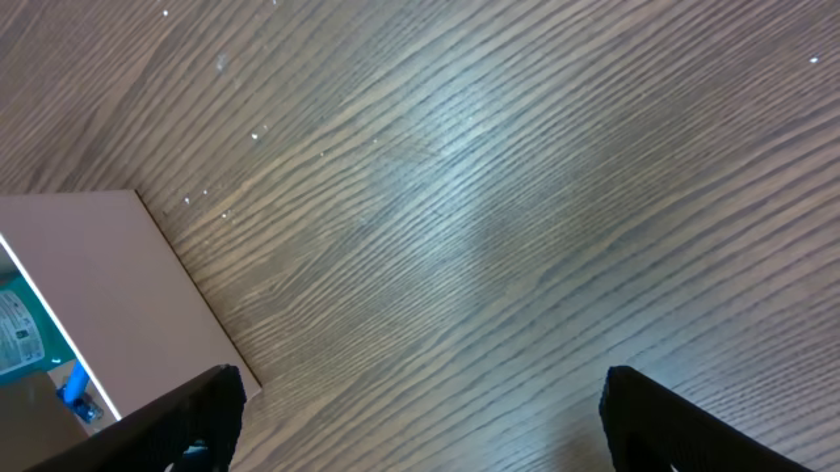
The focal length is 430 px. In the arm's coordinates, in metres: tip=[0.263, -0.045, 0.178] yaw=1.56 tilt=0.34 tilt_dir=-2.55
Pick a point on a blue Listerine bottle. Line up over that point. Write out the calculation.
Blue Listerine bottle: pixel (36, 349)
Where the gripper would land: (475, 245)
Gap right in the picture ≈ -0.315 m
Gap up in the picture ≈ -0.082 m
Picture right, in the arm's axes = (cos(yaw), sin(yaw)) = (cos(1.56), sin(1.56)) = (0.011, 1.000)
Picture up, in the arm's axes = (-sin(yaw), cos(yaw)) = (-1.000, 0.011)
Move = gap right × picture right + gap up × picture up = -0.315 × (0.011, 1.000) + (-0.082) × (-1.000, 0.011) = (0.079, -0.316) m
Target = tip + move = (0.263, -0.045) + (0.079, -0.316) = (0.342, -0.361) m
Distance to move = √(0.079² + (-0.316)²) = 0.326 m
Lined up before the move (within 0.02 m)? 0.326 ≥ 0.02, so no
